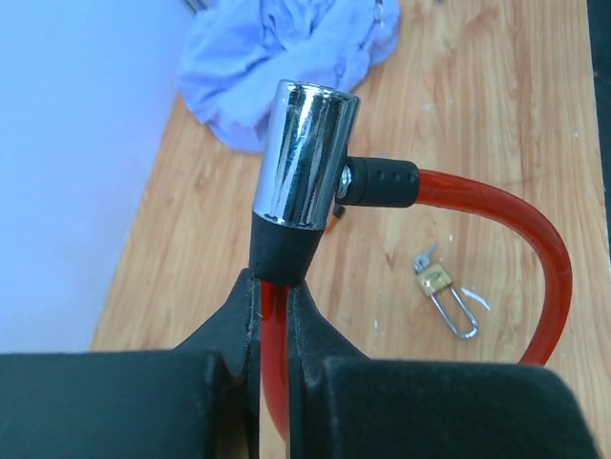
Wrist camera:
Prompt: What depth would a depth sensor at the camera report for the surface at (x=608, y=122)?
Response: 17.6 in

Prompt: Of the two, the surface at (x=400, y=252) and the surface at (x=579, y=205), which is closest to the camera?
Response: the surface at (x=579, y=205)

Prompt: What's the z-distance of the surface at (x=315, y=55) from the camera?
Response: 24.1 in

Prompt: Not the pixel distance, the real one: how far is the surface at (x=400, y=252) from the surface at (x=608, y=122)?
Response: 9.8 in

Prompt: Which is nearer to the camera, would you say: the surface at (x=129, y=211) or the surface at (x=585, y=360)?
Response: the surface at (x=585, y=360)

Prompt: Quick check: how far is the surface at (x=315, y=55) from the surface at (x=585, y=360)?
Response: 19.6 in

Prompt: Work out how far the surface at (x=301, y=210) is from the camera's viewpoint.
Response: 4.6 in

